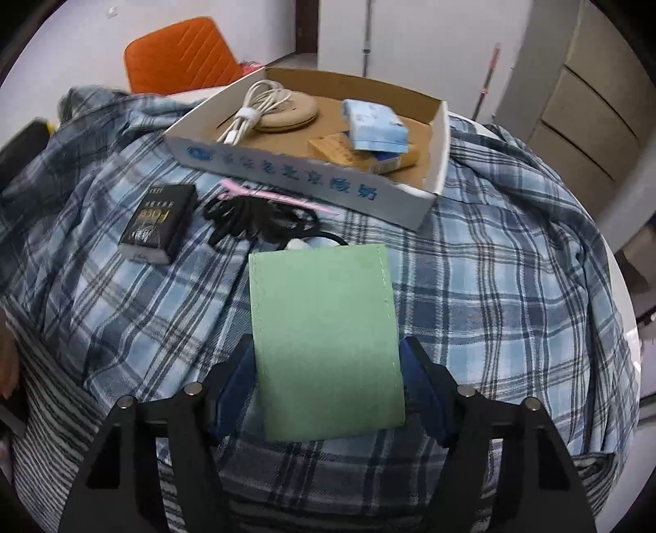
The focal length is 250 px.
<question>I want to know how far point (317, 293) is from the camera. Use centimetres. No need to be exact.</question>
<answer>12 cm</answer>
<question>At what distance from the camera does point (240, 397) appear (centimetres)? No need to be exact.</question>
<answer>8 cm</answer>
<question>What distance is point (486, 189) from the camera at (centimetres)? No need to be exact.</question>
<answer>21 cm</answer>
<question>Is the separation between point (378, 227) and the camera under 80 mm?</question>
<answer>No</answer>
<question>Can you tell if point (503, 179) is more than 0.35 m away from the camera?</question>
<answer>No</answer>
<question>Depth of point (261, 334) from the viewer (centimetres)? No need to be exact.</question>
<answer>11 cm</answer>
